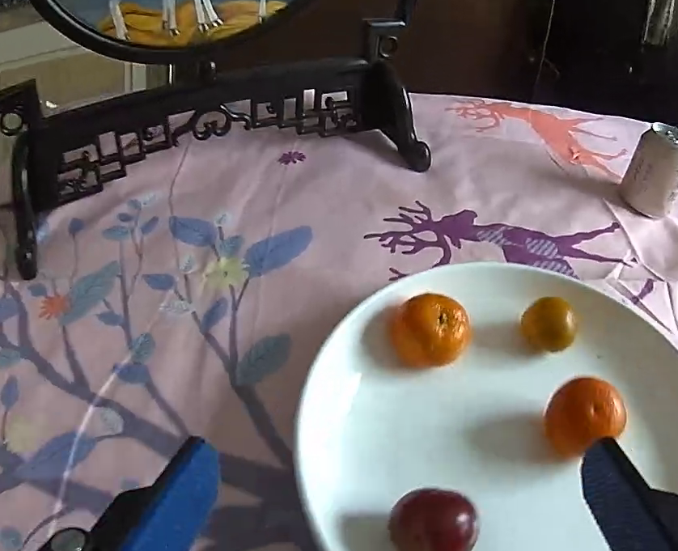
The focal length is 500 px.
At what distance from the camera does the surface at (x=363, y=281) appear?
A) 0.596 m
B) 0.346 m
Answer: B
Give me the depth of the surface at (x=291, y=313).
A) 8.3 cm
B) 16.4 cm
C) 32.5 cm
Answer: C
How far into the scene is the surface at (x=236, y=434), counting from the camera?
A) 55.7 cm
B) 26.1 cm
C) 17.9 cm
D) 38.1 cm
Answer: B
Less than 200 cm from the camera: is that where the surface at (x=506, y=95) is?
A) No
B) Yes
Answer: B
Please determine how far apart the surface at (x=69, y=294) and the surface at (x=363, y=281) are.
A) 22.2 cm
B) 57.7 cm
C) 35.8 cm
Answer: A
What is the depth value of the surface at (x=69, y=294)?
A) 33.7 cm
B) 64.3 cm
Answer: A
